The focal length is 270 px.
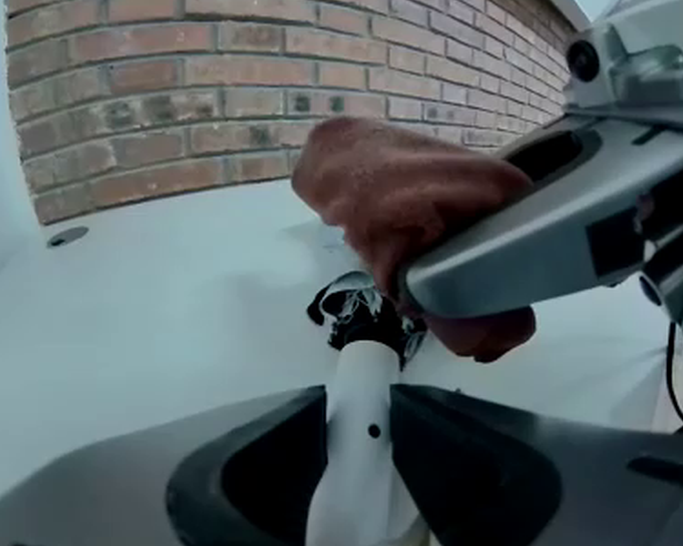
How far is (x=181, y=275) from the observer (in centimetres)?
24.7

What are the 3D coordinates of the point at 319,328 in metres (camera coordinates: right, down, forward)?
(-0.016, 0.040, 0.198)

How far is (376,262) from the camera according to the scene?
0.308ft

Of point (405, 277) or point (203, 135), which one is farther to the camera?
point (203, 135)

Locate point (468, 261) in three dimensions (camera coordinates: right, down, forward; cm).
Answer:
(3.7, -0.3, 7.5)

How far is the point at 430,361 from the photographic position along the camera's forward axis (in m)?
0.173

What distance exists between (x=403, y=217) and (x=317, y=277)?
171mm

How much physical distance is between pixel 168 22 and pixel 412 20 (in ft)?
1.704

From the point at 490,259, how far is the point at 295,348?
0.468ft

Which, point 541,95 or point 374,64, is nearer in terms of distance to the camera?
point 374,64

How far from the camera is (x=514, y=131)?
880mm

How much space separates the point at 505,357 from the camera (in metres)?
0.172

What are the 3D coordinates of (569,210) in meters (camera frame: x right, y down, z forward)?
(0.059, -0.016, 0.058)

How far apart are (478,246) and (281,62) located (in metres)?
0.534

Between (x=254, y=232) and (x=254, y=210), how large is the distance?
0.262 ft

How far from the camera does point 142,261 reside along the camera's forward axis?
265 millimetres

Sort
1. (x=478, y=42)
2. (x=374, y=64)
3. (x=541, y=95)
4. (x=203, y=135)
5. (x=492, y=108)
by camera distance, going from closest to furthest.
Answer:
(x=203, y=135)
(x=374, y=64)
(x=478, y=42)
(x=492, y=108)
(x=541, y=95)

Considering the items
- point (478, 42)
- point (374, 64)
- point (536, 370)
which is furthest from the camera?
point (478, 42)

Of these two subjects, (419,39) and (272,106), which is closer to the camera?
(272,106)

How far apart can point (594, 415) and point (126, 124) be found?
2.117 ft

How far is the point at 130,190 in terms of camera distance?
40.1 cm

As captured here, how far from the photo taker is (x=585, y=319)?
196mm

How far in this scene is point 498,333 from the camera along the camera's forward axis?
0.099 meters
